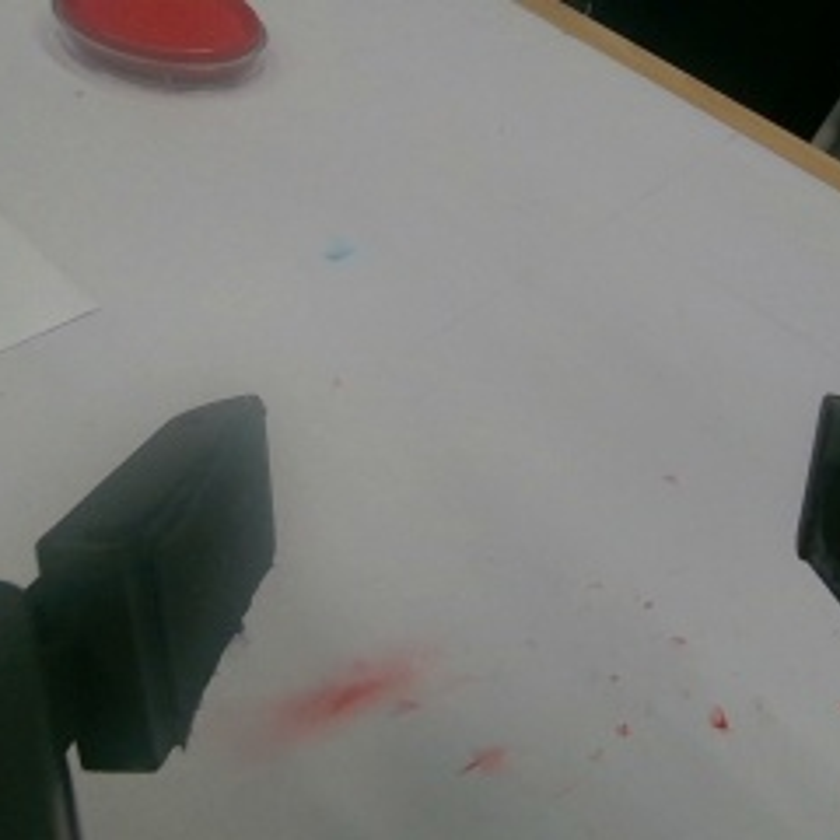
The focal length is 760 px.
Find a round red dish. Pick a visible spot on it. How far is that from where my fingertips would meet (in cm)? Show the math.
Where the fingertips would meet: at (538, 463), depth ≈ 11.2 cm
Round red dish: at (166, 40), depth ≈ 28.9 cm
Forward = object depth − fingertip depth = 28.9 − 11.2 = 17.7 cm
Right of the fingertips ≈ -12.8 cm
Down from the fingertips ≈ -15.1 cm
Straight-line distance = √(forward² + right² + down²) = √(17.7² + (-12.8)² + (-15.1)²) = 26.6 cm
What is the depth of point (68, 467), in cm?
17.5
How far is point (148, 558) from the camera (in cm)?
6.5
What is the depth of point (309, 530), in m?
0.18
